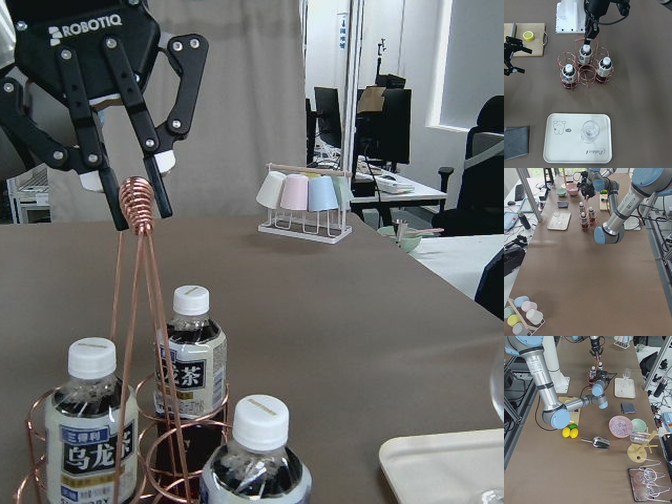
Is the coil-wrapped handle @ (135, 199) or is point (257, 145) the farther one from the camera?
point (257, 145)
What distance is point (469, 420) from the camera at?
0.59 m
Estimate depth: point (468, 263).
1.38 m
From this vantage point, how far off is point (59, 232)?
1.33 m
